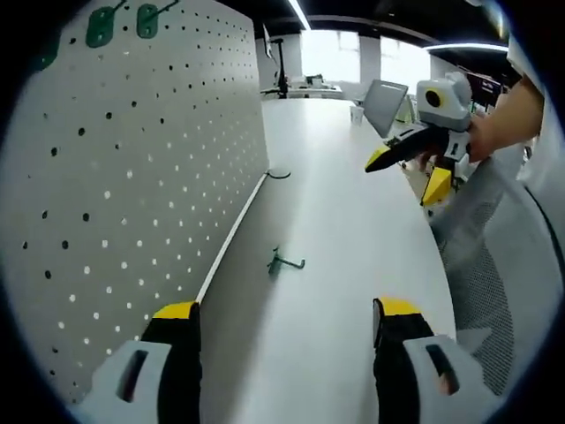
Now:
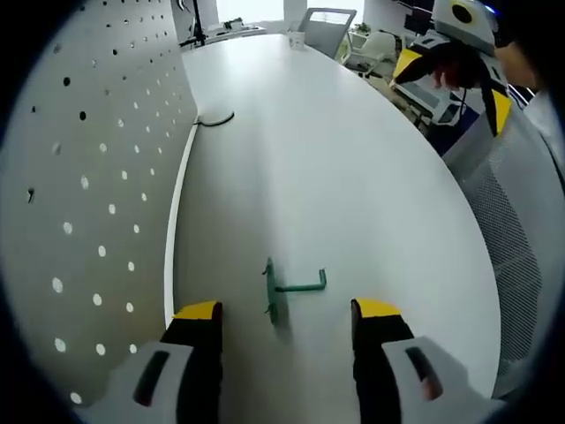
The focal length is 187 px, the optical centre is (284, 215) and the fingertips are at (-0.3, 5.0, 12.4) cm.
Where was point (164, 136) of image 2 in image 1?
[237, 170]
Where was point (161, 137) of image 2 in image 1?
[234, 169]
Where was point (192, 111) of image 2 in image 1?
[263, 160]
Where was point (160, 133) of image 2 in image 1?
[232, 165]
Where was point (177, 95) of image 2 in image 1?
[252, 139]
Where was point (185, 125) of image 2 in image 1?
[256, 171]
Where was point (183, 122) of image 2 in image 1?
[254, 165]
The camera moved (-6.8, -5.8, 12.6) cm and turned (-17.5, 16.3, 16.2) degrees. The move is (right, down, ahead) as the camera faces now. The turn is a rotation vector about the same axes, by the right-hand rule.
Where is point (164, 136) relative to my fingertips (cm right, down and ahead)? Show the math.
In image 1: (237, 170)
Lens distortion: too large to triangulate
Depth ≈ 14.0 cm
Right of the camera ≈ -11.5 cm
Down from the camera ≈ -7.6 cm
From the fingertips = (right, down, depth) - fingertips = (-11.5, -7.6, 14.0) - (-0.3, 5.0, 12.4) = (-11.2, -12.6, 1.6) cm
Between the fingers? no
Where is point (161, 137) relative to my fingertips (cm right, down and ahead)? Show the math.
In image 1: (234, 169)
Lens distortion: too large to triangulate
Depth ≈ 13.4 cm
Right of the camera ≈ -11.3 cm
Down from the camera ≈ -7.2 cm
From the fingertips = (right, down, depth) - fingertips = (-11.3, -7.2, 13.4) - (-0.3, 5.0, 12.4) = (-11.0, -12.2, 1.0) cm
Between the fingers? no
